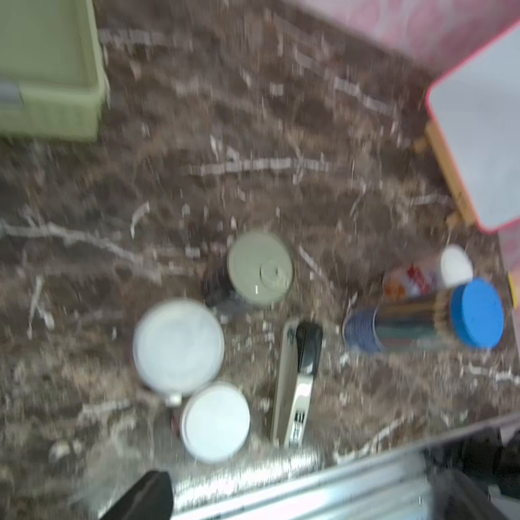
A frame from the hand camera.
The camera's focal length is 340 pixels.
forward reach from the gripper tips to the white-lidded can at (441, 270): 35 cm
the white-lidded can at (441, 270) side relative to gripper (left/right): right
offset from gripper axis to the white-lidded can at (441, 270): 18 cm right, 8 cm down
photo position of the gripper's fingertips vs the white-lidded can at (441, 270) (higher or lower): lower
